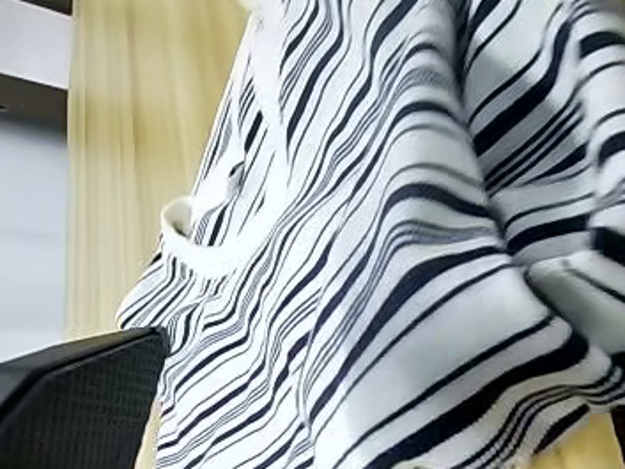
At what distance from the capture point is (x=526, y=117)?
0.102 metres

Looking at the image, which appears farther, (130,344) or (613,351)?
(130,344)

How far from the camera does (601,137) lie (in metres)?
0.076

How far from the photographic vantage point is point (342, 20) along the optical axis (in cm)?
14.8

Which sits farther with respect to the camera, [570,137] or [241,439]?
[241,439]

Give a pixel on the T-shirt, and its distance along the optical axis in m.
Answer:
(408, 232), 0.088 m

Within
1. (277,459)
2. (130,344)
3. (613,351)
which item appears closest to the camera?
(613,351)

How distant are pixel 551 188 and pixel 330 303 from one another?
45 mm

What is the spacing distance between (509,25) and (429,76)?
24mm

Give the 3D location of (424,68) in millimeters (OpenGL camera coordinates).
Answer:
(21, 31, -104)

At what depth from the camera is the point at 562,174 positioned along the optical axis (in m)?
0.092

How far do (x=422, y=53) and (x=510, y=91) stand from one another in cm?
1.9

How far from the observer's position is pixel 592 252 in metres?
0.066

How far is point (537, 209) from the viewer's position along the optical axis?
0.092m

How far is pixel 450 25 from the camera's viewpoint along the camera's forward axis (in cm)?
11.8

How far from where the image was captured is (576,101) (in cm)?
9.2

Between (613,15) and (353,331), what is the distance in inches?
2.77

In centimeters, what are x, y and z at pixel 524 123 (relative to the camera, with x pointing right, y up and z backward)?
(4.1, 2.1, -10.2)
